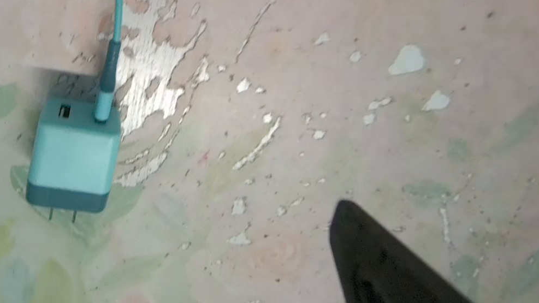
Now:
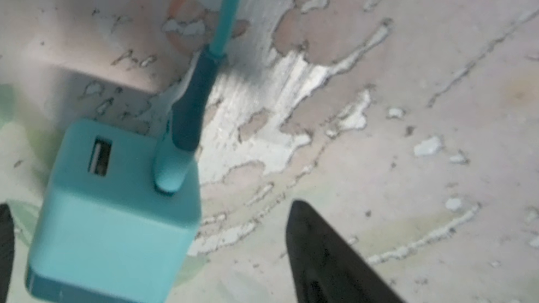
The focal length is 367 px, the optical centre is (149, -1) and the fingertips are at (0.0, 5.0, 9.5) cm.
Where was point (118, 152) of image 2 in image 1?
[75, 110]
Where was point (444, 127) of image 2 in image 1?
[247, 73]
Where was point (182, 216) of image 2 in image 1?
[110, 131]
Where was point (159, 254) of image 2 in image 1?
[101, 157]
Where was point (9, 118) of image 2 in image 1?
[14, 105]
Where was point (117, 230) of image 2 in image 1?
[76, 145]
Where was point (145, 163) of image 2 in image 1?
[90, 111]
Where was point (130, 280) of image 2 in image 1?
[86, 178]
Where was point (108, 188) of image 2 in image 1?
[70, 122]
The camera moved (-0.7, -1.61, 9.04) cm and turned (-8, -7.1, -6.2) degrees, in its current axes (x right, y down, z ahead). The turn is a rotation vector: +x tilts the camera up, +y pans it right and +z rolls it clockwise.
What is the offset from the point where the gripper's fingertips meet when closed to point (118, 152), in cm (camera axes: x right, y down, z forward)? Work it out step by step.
Same point in image 1: (75, 110)
Lens distortion: small
Without the rotation = (75, 110) rotated by (8, 7.1, 6.2) degrees = (115, 49)
Parallax in y = 49 − 152 = -103 px
Pixels from centre = 49 − (-1) = 50 px
Depth = (focal length × move down − pixels from centre × move ahead) ÷ parallax = (367 × (-1.61) − 50 × 9.04) ÷ (-103) = (-590.87 − 452) ÷ (-103) = -1042.87 ÷ (-103) = 10.1 cm
Right of the camera ≈ -0.8 cm
Down from the camera ≈ 3.9 cm
From the fingertips = (right, down, depth) − fingertips = (-0.8, 3.9, 10.1) − (0.0, 5.0, 9.5) = (-0.8, -1.1, 0.6) cm
Between the fingers? maybe
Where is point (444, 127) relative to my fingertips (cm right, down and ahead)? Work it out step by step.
Same point in image 1: (247, 73)
Lens distortion: small
Without the rotation = (247, 73) rotated by (8, 7.1, 6.2) degrees = (289, 36)
Parallax in x = 289 − 444 = -155 px
Pixels from centre = 289 − 149 = 140 px
Depth = (focal length × move right − pixels from centre × move ahead) ÷ parallax = (367 × (-0.7) − 140 × 9.04) ÷ (-155) = (-256.9 − 1265.6) ÷ (-155) = -1522.5 ÷ (-155) = 9.8 cm
Right of the camera ≈ 7.8 cm
Down from the camera ≈ 3.2 cm
From the fingertips = (right, down, depth) − fingertips = (7.8, 3.2, 9.8) − (0.0, 5.0, 9.5) = (7.8, -1.8, 0.3) cm
Between the fingers? no
